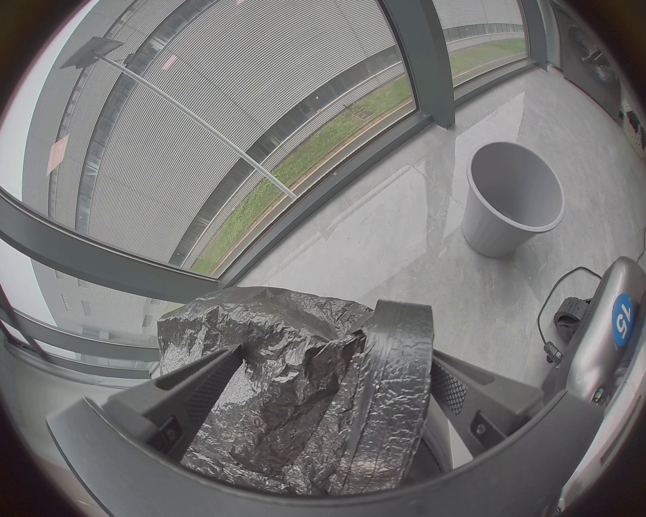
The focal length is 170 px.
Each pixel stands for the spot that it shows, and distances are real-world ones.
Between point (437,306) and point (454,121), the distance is 77.3 centimetres.
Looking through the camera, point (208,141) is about 43.5 centimetres away.
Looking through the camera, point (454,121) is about 50.5 centimetres away.
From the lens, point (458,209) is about 46.2 centimetres away.
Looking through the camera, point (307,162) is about 65.6 centimetres away.
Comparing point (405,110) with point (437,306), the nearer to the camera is point (437,306).
